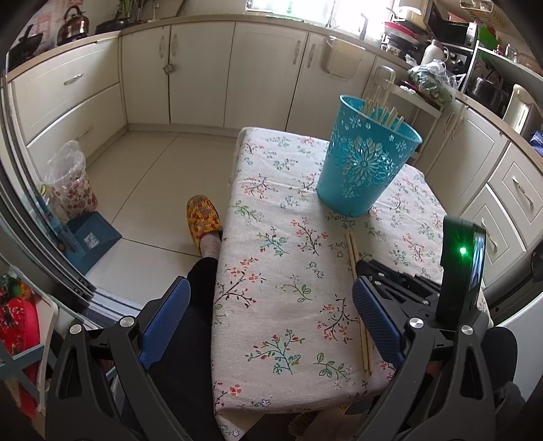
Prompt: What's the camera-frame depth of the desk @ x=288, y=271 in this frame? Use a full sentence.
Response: From where the picture was taken, the desk @ x=288, y=271 is about 23.6 cm away.

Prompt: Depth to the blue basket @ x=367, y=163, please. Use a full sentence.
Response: In camera coordinates, the blue basket @ x=367, y=163 has a depth of 23.9 cm.

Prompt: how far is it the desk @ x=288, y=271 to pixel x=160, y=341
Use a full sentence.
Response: The distance separating the desk @ x=288, y=271 and pixel x=160, y=341 is roughly 17.9 cm.

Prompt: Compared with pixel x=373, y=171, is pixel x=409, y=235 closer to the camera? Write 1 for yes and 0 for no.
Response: 0

